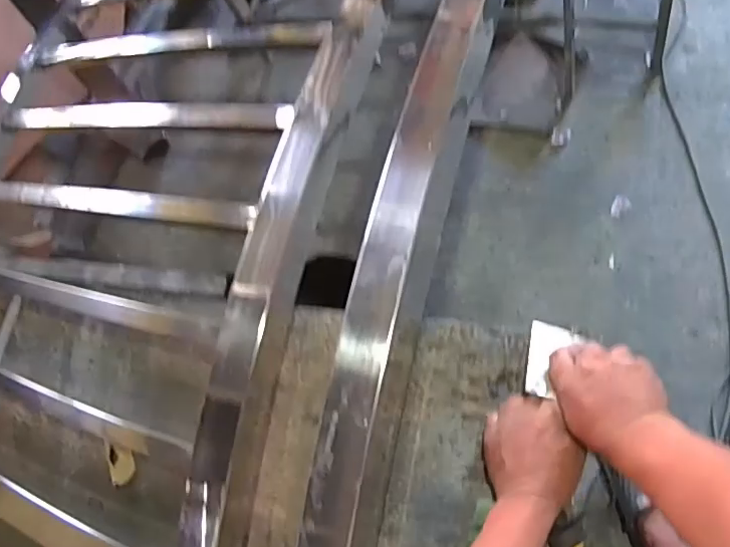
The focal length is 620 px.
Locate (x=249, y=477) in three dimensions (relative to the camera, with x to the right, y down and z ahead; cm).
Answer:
(-12.8, 20.6, 61.3)

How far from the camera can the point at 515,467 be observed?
0.508 meters

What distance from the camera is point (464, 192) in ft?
4.724

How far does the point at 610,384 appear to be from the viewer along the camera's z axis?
481 millimetres

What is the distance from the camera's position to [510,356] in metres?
0.598

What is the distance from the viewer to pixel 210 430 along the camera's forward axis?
0.601m

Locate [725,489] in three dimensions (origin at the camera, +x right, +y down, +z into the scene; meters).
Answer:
(0.219, 0.139, 0.323)

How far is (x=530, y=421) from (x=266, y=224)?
331 millimetres

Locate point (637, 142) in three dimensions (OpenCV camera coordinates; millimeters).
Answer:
(651, -329, 1381)

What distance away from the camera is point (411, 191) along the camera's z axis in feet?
1.934

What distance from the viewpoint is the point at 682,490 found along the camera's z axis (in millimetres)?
355

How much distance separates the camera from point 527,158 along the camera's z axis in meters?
1.447

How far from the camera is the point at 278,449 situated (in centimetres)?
63.6

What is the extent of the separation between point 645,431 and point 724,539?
0.454 ft
